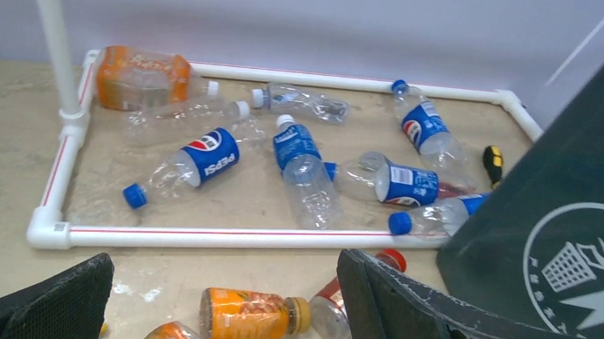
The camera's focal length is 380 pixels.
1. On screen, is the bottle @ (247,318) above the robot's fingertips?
no
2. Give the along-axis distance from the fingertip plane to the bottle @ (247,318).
81 mm
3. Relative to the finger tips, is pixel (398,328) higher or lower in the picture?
lower
